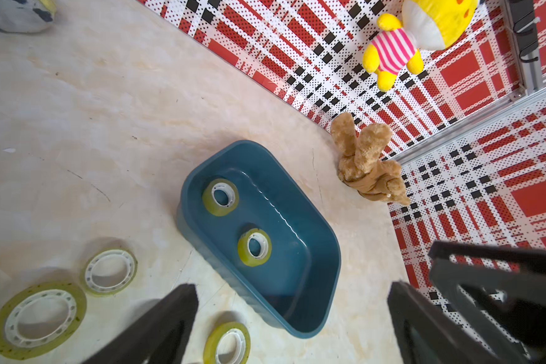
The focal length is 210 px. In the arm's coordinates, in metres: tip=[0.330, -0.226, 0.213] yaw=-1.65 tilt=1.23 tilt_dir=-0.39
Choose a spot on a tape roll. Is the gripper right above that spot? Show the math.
Tape roll: pixel (46, 335)
Going straight down, the gripper lands at: (163, 321)
Offset right in the image ≈ -0.083 m
Offset up in the image ≈ -0.012 m
Image right, in the arm's axes = (cos(yaw), sin(yaw)) = (cos(-1.65), sin(-1.65)) = (-0.079, -0.997)
Image up, in the arm's axes = (-sin(yaw), cos(yaw)) = (0.997, -0.079)
Move = offset right * image right + offset up * image up = -0.083 * (-0.079, -0.997) + (-0.012) * (0.997, -0.079) = (-0.005, 0.084) m
New position = tip + move = (0.330, -0.226) + (-0.005, 0.084) = (0.325, -0.142) m
Length of the move = sqrt((-0.005)^2 + 0.084^2) = 0.084 m
Lined up (within 0.02 m)? 0.084 >= 0.02, so no
